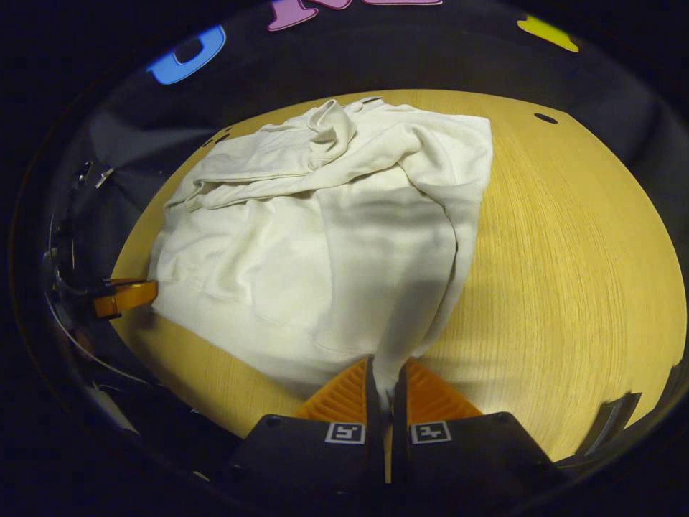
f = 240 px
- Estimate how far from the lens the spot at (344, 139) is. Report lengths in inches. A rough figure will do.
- 10 in, roughly.
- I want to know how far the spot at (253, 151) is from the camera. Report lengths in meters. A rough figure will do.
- 0.35 m.
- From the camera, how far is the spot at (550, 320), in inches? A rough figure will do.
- 5 in, roughly.
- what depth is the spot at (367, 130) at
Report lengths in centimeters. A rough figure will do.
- About 29 cm from the camera.
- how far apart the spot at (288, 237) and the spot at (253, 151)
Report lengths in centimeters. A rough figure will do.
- Somewhere around 27 cm.
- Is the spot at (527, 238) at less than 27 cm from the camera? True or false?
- True
